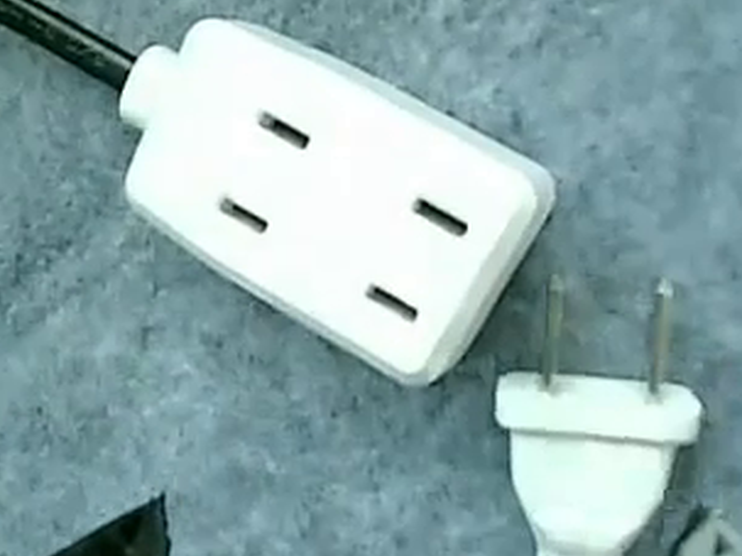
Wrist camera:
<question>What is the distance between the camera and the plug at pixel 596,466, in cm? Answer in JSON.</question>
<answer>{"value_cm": 14.3}</answer>
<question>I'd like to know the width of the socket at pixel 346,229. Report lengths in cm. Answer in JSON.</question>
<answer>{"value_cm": 3.1}</answer>
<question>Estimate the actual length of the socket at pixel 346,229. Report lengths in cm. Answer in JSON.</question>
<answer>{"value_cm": 5.7}</answer>
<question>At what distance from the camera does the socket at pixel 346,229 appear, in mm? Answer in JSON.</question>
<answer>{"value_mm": 137}</answer>
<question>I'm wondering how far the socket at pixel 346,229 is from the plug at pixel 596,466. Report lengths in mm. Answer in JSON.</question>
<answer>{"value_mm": 45}</answer>
